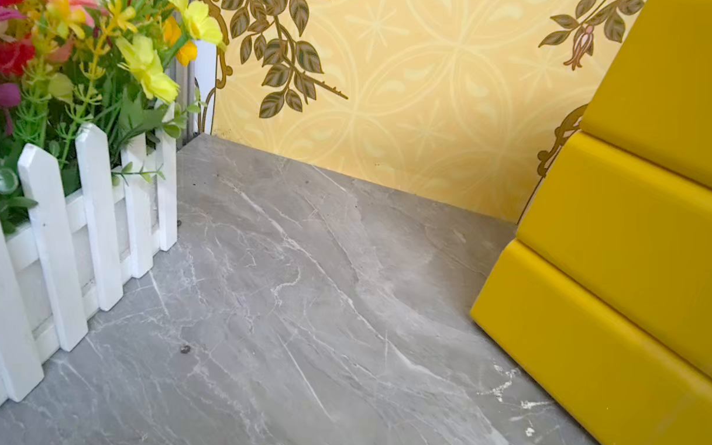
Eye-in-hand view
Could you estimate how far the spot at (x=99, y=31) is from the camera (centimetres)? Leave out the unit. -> 16.3
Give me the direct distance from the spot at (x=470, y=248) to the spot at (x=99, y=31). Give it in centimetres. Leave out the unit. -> 37.9
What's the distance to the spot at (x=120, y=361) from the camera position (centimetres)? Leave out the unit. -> 21.4
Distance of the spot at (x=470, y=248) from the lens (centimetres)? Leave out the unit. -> 44.5
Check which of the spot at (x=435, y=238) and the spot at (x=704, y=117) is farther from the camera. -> spot at (x=435, y=238)
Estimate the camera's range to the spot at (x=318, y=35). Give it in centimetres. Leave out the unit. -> 47.5
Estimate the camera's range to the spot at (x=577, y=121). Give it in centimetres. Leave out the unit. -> 50.3
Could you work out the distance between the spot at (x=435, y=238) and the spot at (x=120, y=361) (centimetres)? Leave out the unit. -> 32.6
